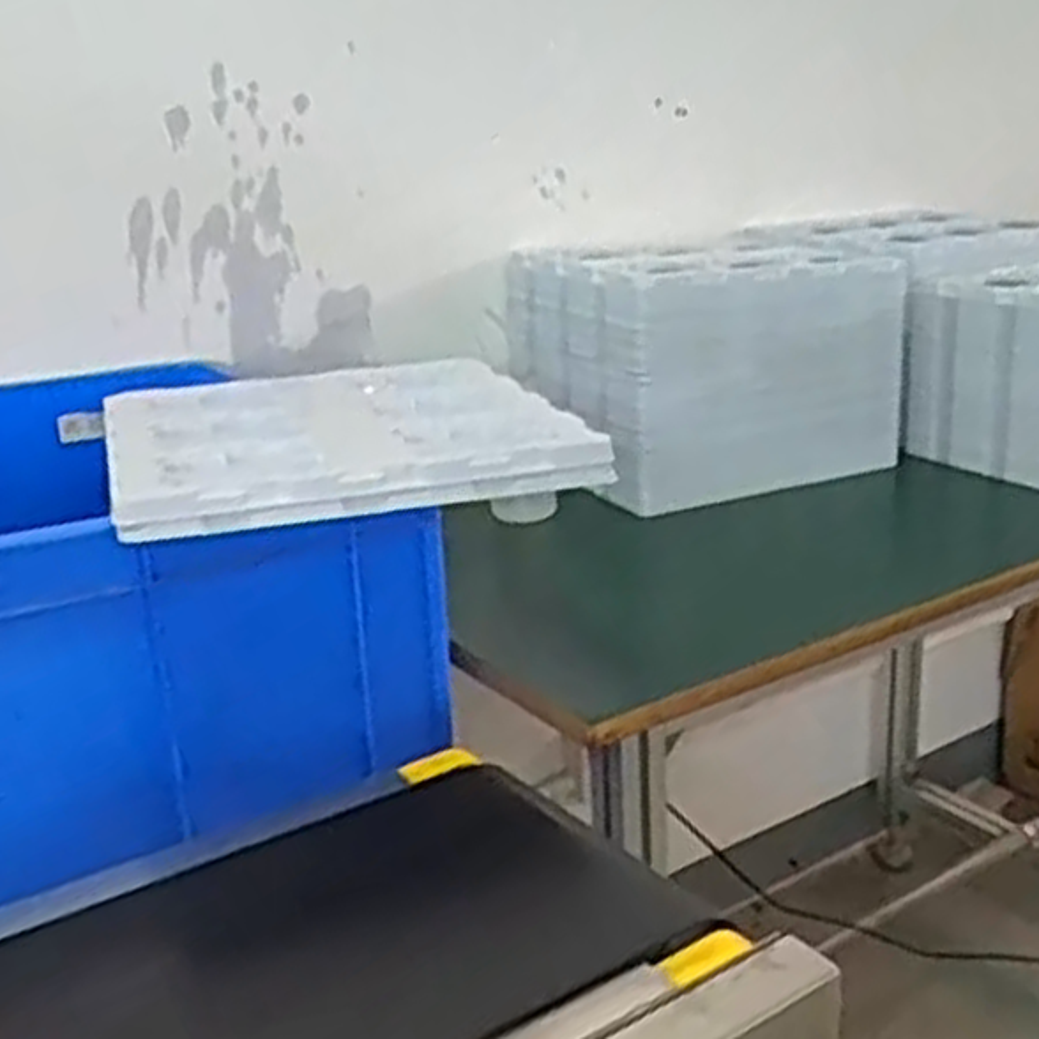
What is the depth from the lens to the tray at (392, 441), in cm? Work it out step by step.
Edge pixels: (108, 492), (611, 441)
True span across the line of sight ≈ 33.2 cm
Span in pixels = √((611 - 108)² + (492 - 441)²) = 506 px
Focal length ≈ 1310 px
Distance = focal length × true span / span in pixels = 1310 × 33.2 / 506 = 86.0 cm
